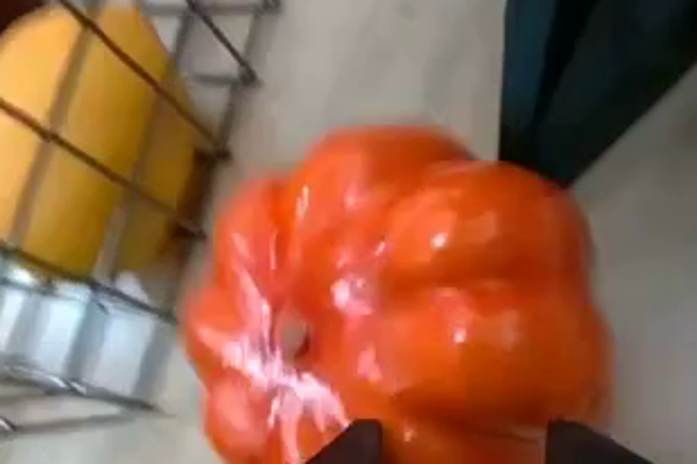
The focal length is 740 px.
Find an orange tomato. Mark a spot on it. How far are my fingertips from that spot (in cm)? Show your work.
Where the fingertips would meet: pixel (468, 449), depth ≈ 11.0 cm
Orange tomato: pixel (390, 306), depth ≈ 11.5 cm
Ahead = object depth - fingertip depth = 11.5 - 11.0 = 0.5 cm
Right of the fingertips ≈ -1.2 cm
Down from the fingertips ≈ -2.1 cm
Total distance = √(ahead² + right² + down²) = √(0.5² + (-1.2)² + (-2.1)²) = 2.5 cm
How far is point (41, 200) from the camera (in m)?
0.17
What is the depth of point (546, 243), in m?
0.12
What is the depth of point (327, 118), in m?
0.21
